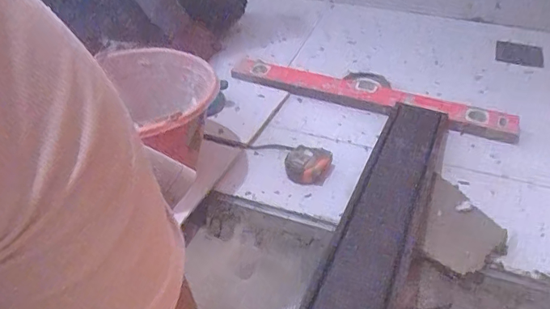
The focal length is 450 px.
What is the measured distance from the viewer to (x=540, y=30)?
1093 mm

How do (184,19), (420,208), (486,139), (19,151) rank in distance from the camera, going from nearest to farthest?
(19,151) < (420,208) < (486,139) < (184,19)

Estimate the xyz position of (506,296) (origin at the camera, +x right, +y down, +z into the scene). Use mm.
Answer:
(314, 192, 616)

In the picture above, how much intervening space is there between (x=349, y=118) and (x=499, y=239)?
1.189 ft

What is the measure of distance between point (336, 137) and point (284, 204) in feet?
0.666

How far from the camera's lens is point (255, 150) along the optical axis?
0.827m

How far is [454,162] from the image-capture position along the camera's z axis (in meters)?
0.815

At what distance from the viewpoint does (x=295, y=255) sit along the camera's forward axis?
0.694 metres

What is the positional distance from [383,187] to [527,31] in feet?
2.248

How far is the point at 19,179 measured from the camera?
188 millimetres

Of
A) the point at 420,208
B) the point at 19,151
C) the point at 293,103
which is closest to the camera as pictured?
the point at 19,151

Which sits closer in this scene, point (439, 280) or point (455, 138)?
point (439, 280)

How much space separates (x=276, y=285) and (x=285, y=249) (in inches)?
2.54

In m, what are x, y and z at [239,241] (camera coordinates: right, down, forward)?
(-0.057, 0.138, 0.721)

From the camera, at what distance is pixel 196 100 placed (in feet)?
2.573

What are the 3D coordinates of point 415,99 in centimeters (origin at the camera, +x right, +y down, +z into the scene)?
(28.4, -11.0, 92.0)

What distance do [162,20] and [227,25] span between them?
0.157m

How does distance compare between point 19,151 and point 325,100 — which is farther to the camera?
point 325,100

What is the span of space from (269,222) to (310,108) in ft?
1.004

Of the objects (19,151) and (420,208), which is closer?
(19,151)

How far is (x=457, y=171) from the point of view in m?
0.803

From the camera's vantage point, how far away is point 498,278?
629 mm

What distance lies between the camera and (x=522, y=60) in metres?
1.042
